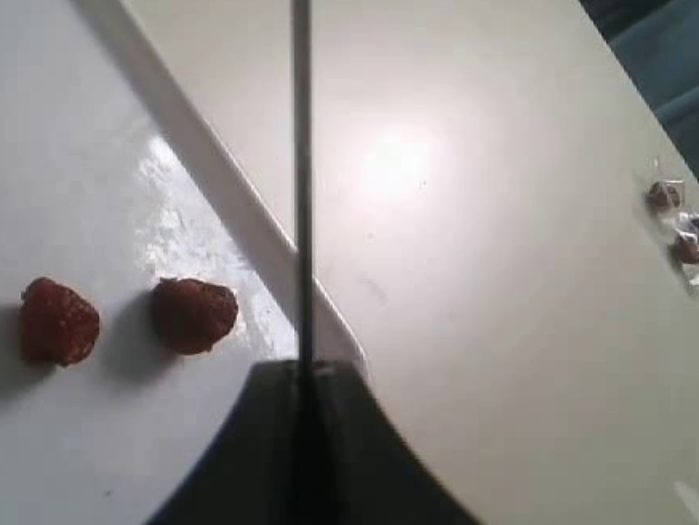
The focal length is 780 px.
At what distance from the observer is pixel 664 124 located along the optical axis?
6.102 feet

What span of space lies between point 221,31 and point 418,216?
0.469ft

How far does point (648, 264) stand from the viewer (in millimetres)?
621

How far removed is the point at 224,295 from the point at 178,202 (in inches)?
2.11

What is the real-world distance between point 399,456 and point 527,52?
1.931 feet

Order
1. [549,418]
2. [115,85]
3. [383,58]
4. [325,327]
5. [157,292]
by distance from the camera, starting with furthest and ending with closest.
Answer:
1. [383,58]
2. [549,418]
3. [325,327]
4. [115,85]
5. [157,292]

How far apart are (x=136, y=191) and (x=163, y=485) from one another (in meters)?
0.11

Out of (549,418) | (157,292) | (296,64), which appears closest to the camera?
(157,292)

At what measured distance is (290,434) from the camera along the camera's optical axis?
0.09m

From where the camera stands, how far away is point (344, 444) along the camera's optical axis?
0.09 m

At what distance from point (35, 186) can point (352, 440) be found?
0.21 metres

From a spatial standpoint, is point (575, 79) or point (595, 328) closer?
point (595, 328)

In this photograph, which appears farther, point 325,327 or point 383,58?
point 383,58

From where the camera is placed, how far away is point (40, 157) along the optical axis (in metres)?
0.27

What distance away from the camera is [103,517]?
0.782ft

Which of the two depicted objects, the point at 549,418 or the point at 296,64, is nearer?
the point at 296,64

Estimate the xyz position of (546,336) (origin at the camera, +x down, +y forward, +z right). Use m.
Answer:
(0.043, 0.471, 0.114)

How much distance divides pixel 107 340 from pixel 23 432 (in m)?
0.04

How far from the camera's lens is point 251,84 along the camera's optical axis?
0.37 meters

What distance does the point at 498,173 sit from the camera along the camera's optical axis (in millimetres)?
512

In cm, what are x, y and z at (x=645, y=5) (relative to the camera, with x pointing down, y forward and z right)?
(-71.9, 223.4, 82.4)

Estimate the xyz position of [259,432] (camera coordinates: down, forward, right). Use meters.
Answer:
(0.020, 0.093, -0.011)

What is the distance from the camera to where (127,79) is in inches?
12.26
